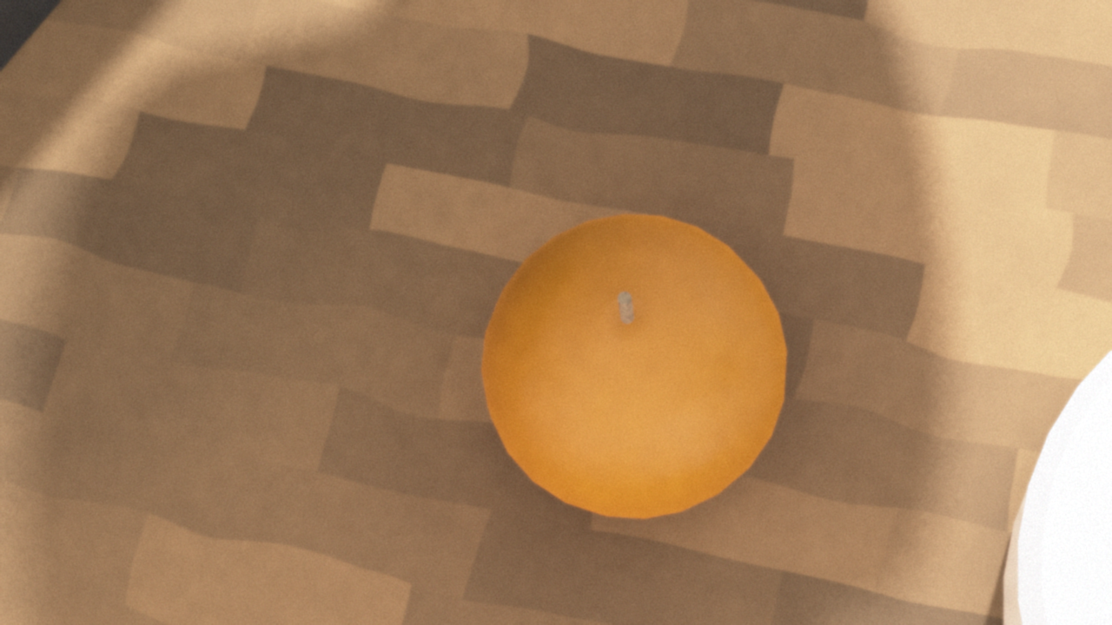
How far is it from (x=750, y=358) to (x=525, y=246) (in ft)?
0.258

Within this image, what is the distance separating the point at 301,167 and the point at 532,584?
0.108 metres

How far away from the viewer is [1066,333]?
0.483 metres

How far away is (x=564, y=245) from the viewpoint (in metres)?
0.448

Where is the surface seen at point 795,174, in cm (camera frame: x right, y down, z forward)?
(5.2, -3.0, 50.1)

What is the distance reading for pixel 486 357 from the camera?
45.2cm

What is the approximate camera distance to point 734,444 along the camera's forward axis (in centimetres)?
44.0

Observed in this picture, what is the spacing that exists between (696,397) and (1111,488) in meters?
0.080

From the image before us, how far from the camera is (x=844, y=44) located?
0.511m

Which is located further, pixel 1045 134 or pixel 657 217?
pixel 1045 134

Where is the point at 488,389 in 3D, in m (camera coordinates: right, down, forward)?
(-0.013, 0.015, 0.452)

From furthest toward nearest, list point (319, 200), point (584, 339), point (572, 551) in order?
point (319, 200)
point (572, 551)
point (584, 339)

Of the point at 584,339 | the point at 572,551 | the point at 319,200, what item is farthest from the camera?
the point at 319,200

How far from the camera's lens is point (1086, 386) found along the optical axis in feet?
1.462

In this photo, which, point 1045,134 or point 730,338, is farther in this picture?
point 1045,134

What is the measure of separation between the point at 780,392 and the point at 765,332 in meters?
0.014

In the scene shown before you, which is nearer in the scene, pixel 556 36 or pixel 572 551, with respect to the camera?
pixel 572 551

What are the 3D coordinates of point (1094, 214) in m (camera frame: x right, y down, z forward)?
(0.114, -0.021, 0.492)

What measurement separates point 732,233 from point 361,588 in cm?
10.9

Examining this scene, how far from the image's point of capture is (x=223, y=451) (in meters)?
0.489

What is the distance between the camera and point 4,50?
1.704ft

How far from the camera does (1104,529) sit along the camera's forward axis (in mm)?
433

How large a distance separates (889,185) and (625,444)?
10.2 cm
